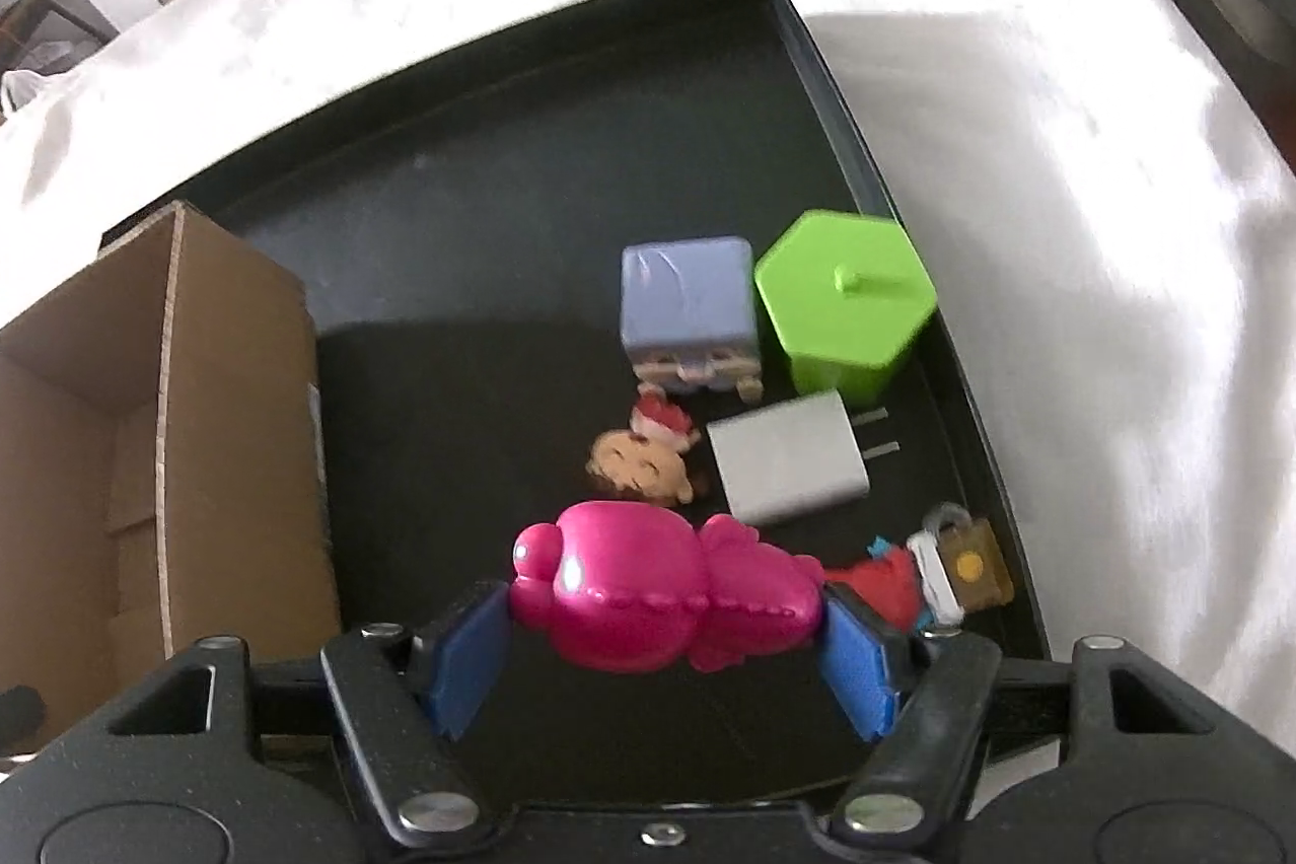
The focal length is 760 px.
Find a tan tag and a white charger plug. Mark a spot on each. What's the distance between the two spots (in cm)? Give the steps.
Tan tag: pixel (974, 568), depth ≈ 22.3 cm
White charger plug: pixel (790, 471), depth ≈ 25.0 cm
Offset in the image plane ≈ 6.4 cm
Depth offset = 25.0 − 22.3 = 2.7 cm
Distance = √(offset in the image plane² + depth offset²) = √(6.4² + 2.7²) = 6.9 cm
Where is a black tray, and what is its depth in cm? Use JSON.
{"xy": [491, 171], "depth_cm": 34.7}
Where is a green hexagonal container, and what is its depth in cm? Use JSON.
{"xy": [845, 297], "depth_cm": 23.6}
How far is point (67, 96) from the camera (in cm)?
57.9
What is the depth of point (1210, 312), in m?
0.23
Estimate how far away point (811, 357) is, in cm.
23.5
